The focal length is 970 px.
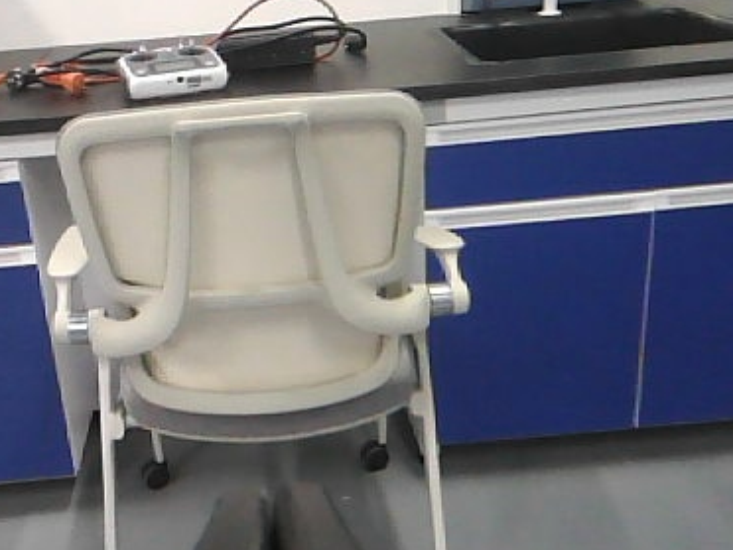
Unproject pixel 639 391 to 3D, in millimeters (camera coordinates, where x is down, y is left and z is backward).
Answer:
(218, -505, -1861)

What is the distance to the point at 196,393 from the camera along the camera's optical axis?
1.269 m

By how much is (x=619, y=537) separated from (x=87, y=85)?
3.943ft

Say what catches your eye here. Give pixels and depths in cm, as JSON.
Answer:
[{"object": "sink", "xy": [607, 28], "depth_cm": 204.4}]

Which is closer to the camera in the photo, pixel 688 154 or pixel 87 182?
pixel 87 182

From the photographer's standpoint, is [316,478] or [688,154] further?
[316,478]

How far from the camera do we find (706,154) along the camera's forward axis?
66.64 inches

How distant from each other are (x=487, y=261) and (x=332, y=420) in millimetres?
513

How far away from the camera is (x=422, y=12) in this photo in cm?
223.9

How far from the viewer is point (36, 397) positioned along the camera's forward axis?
5.505 feet

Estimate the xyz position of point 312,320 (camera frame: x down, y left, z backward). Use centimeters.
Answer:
(5.8, 6.9, -123.1)

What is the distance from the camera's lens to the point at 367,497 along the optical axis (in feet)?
5.985

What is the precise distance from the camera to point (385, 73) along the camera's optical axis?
5.400 feet

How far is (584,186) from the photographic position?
1.682m

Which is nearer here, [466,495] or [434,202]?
[434,202]

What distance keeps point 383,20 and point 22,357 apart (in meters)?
1.114

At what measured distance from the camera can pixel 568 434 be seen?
78.85 inches

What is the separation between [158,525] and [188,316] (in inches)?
27.06
